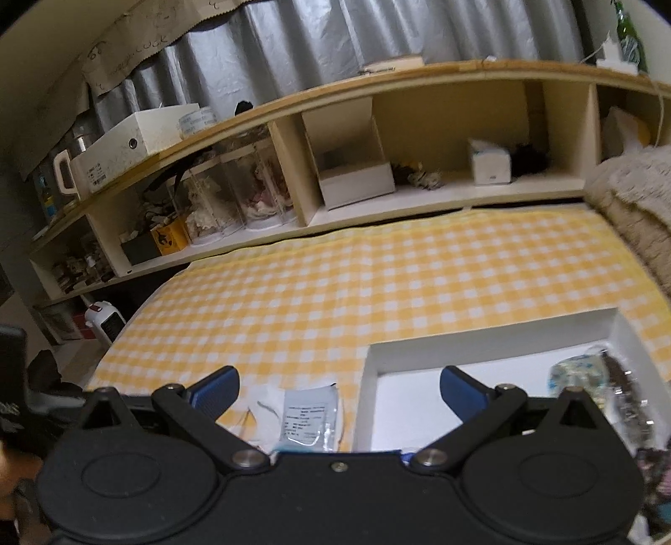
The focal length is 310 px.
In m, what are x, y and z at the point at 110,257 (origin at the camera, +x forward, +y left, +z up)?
(0.815, 0.762, 0.111)

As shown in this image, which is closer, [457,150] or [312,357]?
[312,357]

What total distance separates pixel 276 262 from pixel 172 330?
25.0 cm

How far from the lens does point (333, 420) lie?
32.4 centimetres

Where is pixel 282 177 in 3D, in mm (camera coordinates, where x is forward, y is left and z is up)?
(690, 141, 266)

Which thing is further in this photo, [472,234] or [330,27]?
[330,27]

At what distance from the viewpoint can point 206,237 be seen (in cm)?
80.4

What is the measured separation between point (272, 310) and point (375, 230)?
26.4cm

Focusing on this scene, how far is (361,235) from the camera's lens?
24.30 inches

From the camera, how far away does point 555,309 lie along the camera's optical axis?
351 mm

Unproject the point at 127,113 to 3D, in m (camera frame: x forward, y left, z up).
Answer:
(0.819, 0.807, 0.667)

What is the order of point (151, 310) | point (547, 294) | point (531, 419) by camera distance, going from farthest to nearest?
point (151, 310) > point (547, 294) > point (531, 419)

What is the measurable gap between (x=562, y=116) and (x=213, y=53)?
101.6 centimetres

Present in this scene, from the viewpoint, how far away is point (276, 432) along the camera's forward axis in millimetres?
330

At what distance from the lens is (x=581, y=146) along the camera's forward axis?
512mm

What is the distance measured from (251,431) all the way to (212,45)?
3.414 ft

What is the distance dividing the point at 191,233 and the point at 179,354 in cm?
46.3

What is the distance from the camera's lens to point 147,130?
547mm

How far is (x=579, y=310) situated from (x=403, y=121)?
24.86 inches

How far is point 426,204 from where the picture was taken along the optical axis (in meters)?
0.625

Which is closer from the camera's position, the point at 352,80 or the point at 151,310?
the point at 352,80

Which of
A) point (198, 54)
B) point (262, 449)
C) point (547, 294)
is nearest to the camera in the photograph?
point (262, 449)

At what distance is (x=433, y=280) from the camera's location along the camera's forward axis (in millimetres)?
467
